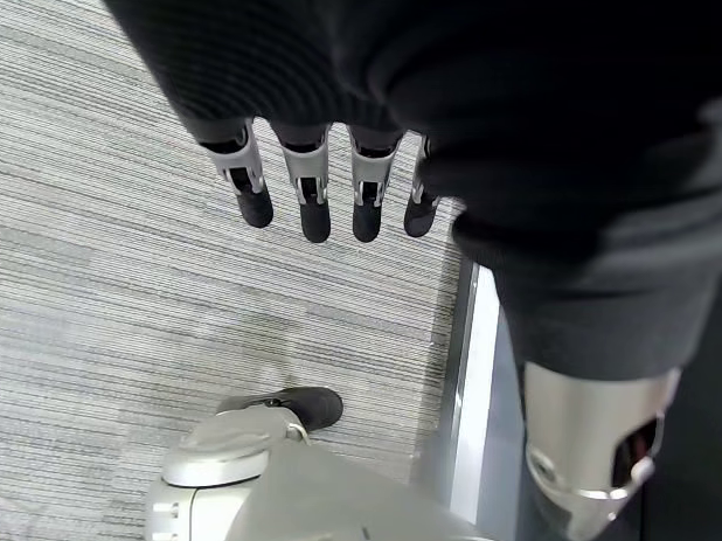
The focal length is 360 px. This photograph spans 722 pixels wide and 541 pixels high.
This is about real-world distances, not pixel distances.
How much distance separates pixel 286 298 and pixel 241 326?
0.246 ft

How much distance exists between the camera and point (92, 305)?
486 mm

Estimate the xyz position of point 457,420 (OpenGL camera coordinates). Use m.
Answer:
(0.118, -0.184, -0.438)

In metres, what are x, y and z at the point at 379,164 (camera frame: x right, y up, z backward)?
(0.007, 0.042, -0.146)

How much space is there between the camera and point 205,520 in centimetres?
19.4

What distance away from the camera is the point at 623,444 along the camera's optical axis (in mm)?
68

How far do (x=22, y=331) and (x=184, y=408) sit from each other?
0.22 m

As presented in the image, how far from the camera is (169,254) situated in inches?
20.39

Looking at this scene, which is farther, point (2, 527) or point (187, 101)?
point (2, 527)

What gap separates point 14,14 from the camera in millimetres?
526

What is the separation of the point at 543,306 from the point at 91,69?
2.290ft

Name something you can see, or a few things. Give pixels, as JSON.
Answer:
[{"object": "floor", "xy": [122, 281]}]

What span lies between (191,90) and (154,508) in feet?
0.74

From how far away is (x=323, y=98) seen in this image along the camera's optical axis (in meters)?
0.08

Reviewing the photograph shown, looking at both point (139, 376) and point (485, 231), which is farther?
point (139, 376)

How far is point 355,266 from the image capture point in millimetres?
573

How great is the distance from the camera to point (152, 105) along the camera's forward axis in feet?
1.81

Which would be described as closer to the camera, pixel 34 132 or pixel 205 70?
pixel 205 70
